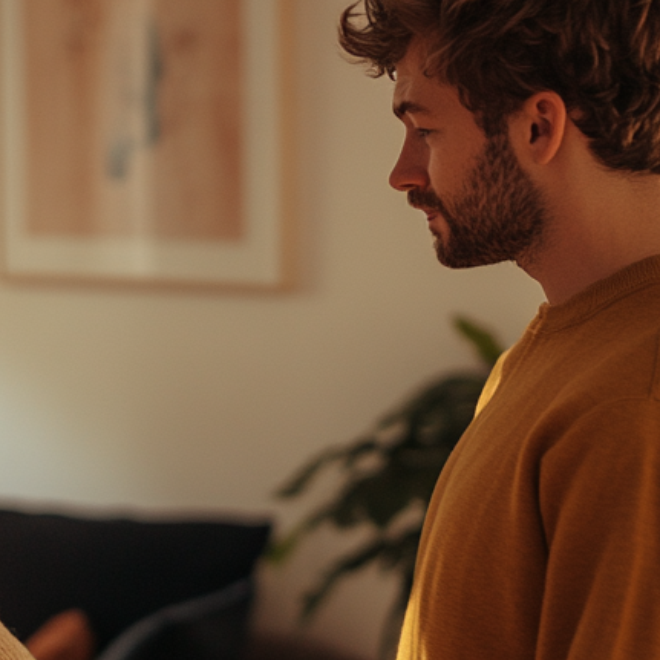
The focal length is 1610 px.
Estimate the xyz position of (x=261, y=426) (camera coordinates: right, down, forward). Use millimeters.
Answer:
(-139, 195, 3256)

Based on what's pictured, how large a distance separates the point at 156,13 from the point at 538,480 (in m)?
2.35

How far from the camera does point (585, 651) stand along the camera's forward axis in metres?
1.00

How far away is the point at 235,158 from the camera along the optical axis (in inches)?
127

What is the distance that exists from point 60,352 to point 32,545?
0.47 meters

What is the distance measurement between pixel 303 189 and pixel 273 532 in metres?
0.68

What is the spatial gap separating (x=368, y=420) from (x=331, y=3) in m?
0.81

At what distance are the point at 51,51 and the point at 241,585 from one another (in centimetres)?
118

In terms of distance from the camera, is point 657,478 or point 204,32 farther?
point 204,32

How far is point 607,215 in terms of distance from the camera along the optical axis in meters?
1.17

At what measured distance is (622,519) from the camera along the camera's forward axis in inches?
39.2

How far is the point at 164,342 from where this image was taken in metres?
3.32

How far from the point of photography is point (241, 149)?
3222mm

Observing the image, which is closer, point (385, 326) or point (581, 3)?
point (581, 3)

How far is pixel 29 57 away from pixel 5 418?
0.77 metres

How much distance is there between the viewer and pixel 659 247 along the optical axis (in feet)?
3.88

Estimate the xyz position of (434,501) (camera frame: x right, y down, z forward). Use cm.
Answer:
(8, 13, 122)

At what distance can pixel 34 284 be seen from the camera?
3417 millimetres

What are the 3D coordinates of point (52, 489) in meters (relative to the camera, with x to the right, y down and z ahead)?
(-0.60, 0.34, 3.43)

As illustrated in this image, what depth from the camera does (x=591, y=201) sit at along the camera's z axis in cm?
117

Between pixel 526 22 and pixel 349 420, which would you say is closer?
pixel 526 22
